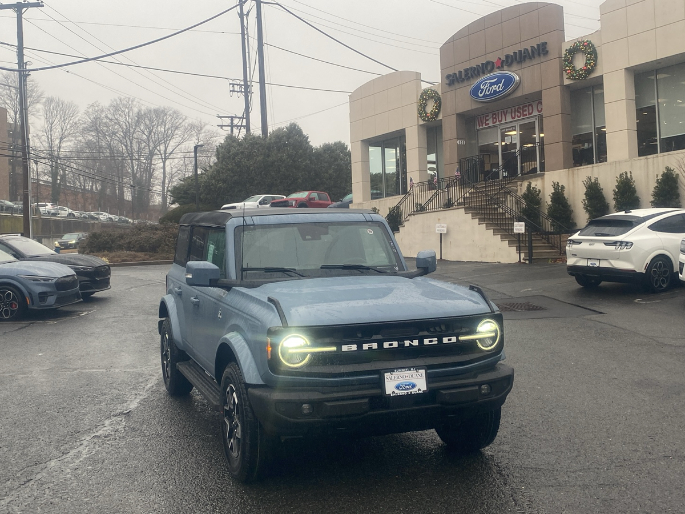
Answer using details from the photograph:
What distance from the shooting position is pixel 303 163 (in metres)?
47.8

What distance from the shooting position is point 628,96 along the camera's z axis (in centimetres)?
2298

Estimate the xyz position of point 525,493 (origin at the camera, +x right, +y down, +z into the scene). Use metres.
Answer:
(1.12, 1.45, 4.17)

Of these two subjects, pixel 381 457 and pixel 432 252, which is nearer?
pixel 381 457

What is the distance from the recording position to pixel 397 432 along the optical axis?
414 centimetres

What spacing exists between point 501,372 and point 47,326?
392 inches

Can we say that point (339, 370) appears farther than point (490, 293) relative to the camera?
No

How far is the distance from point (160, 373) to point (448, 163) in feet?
78.0

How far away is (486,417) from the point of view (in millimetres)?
4703

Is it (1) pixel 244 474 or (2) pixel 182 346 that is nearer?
(1) pixel 244 474

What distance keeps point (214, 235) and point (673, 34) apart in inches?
801

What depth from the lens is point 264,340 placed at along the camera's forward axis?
4.10 metres

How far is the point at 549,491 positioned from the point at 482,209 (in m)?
21.5

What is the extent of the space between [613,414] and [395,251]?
235 centimetres

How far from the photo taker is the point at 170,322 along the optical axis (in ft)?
22.4

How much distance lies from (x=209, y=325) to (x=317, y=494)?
1793 millimetres

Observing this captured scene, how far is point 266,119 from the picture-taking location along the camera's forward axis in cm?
3968

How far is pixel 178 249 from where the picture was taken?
7366 mm

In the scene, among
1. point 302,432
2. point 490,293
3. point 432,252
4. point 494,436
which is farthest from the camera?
point 490,293

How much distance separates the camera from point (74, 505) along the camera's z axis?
407cm

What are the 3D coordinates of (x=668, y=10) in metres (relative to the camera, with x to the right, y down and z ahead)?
(10.14, -7.67, 21.38)

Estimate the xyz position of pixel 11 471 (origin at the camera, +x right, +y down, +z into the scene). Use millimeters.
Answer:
(-2339, 1513, 4681)

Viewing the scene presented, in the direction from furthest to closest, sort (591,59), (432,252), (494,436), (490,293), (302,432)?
1. (591,59)
2. (490,293)
3. (432,252)
4. (494,436)
5. (302,432)
